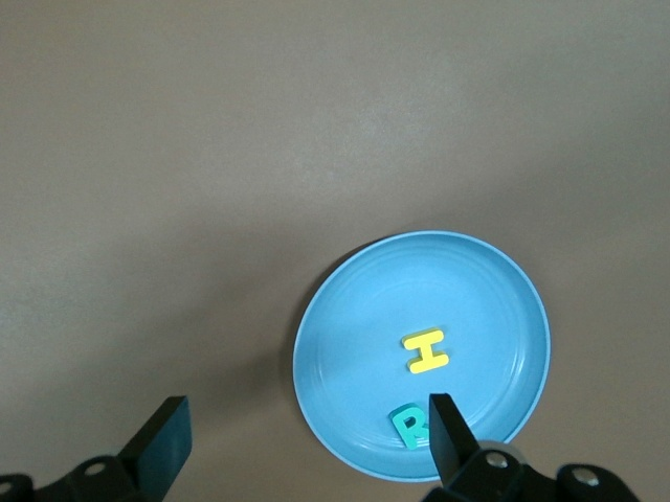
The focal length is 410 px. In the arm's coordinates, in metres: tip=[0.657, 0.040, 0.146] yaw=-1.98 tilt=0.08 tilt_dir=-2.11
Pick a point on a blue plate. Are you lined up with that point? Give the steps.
Blue plate: at (412, 282)
Spot straight below the gripper: (305, 315)
Gap right in the image ≈ 0.082 m
Gap up in the image ≈ 0.016 m
Image right, in the arm's axes = (cos(yaw), sin(yaw)) = (cos(-1.98), sin(-1.98)) = (-0.398, -0.917)
Image up, in the arm's axes = (-sin(yaw), cos(yaw)) = (0.917, -0.398)
Move = gap right * image right + gap up * image up = 0.082 * (-0.398, -0.917) + 0.016 * (0.917, -0.398) = (-0.018, -0.082) m
Target = tip + move = (0.657, 0.040) + (-0.018, -0.082) = (0.639, -0.042) m
Distance to move = sqrt((-0.018)^2 + (-0.082)^2) = 0.084 m
Lined up (within 0.02 m)? 0.084 >= 0.02, so no
